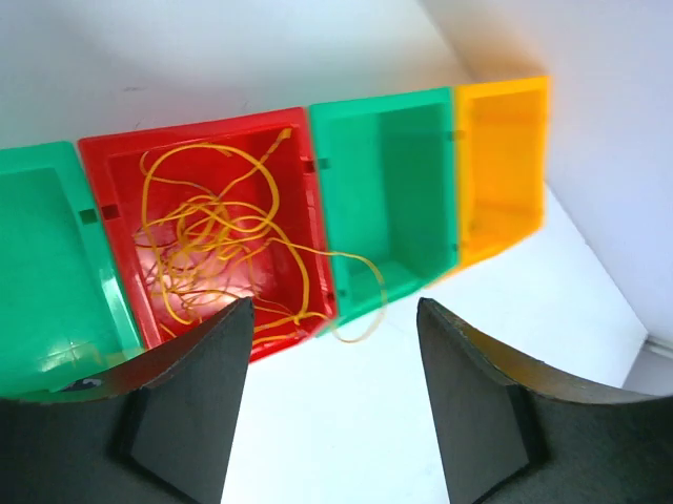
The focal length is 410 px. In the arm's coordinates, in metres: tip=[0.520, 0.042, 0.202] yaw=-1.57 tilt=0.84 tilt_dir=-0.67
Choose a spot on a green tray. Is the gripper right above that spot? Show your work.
Green tray: pixel (68, 328)
Where the gripper would land: (193, 228)
Offset right in the picture ≈ -0.084 m
Offset up in the picture ≈ -0.057 m
Picture right, in the arm's axes = (cos(yaw), sin(yaw)) = (cos(-1.57), sin(-1.57)) = (0.001, -1.000)
Picture up, in the arm's axes = (-sin(yaw), cos(yaw)) = (1.000, 0.001)
Move = offset right · picture right + offset up · picture up = -0.084 · (0.001, -1.000) + (-0.057) · (1.000, 0.001) = (-0.057, 0.084) m
New position = tip + move = (0.520, 0.042) + (-0.057, 0.084) = (0.463, 0.126) m
Distance to move = √((-0.057)² + 0.084²) = 0.102 m
Lined up (within 0.02 m)? 0.102 ≥ 0.02, so no
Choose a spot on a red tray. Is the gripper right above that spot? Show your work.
Red tray: pixel (110, 156)
Where the gripper would land: (193, 228)
Offset right in the picture ≈ -0.054 m
Offset up in the picture ≈ 0.052 m
Picture right, in the arm's axes = (cos(yaw), sin(yaw)) = (cos(-1.57), sin(-1.57)) = (0.001, -1.000)
Picture up, in the arm's axes = (-sin(yaw), cos(yaw)) = (1.000, 0.001)
Move = offset right · picture right + offset up · picture up = -0.054 · (0.001, -1.000) + 0.052 · (1.000, 0.001) = (0.052, 0.054) m
New position = tip + move = (0.520, 0.042) + (0.052, 0.054) = (0.572, 0.096) m
Distance to move = √(0.052² + 0.054²) = 0.075 m
Lined up (within 0.02 m)? 0.075 ≥ 0.02, so no
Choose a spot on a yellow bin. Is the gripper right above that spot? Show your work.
Yellow bin: pixel (501, 116)
Where the gripper would land: (193, 228)
Offset right in the picture ≈ 0.278 m
Offset up in the picture ≈ 0.085 m
Picture right, in the arm's axes = (cos(yaw), sin(yaw)) = (cos(-1.57), sin(-1.57)) = (0.001, -1.000)
Picture up, in the arm's axes = (-sin(yaw), cos(yaw)) = (1.000, 0.001)
Move = offset right · picture right + offset up · picture up = 0.278 · (0.001, -1.000) + 0.085 · (1.000, 0.001) = (0.085, -0.278) m
New position = tip + move = (0.520, 0.042) + (0.085, -0.278) = (0.605, -0.236) m
Distance to move = √(0.085² + (-0.278)²) = 0.291 m
Lined up (within 0.02 m)? 0.291 ≥ 0.02, so no
